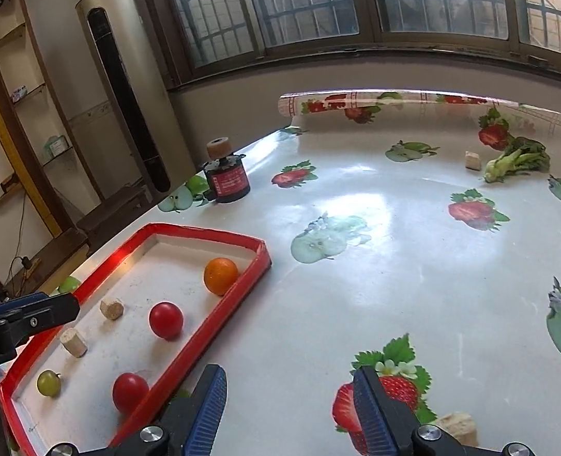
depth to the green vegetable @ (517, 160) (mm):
370
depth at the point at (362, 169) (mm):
464
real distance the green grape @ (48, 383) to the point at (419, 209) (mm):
446
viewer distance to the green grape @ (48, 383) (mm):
226
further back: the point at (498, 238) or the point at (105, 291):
point at (105, 291)
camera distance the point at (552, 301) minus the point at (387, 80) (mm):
-1024
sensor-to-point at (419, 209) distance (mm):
347
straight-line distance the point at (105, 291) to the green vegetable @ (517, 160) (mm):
601
